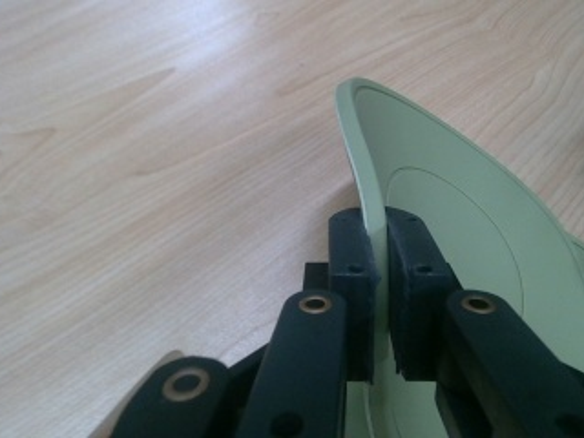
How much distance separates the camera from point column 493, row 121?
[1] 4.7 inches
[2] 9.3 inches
[2] 9.3 inches

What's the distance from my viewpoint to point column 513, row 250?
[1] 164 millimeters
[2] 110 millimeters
[1] 164 millimeters

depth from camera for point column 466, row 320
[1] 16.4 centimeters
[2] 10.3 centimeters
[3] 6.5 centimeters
[3] 6.5 centimeters

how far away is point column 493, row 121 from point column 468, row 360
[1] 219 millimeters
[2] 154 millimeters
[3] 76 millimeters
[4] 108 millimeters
[1] 219 millimeters

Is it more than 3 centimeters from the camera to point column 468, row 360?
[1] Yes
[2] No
[1] Yes

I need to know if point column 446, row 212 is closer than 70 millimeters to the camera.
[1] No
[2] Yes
[1] No

